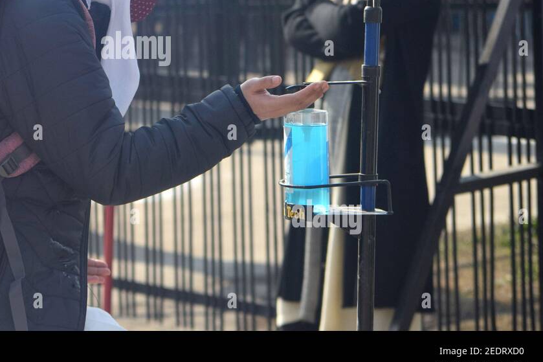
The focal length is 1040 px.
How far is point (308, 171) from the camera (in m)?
2.146
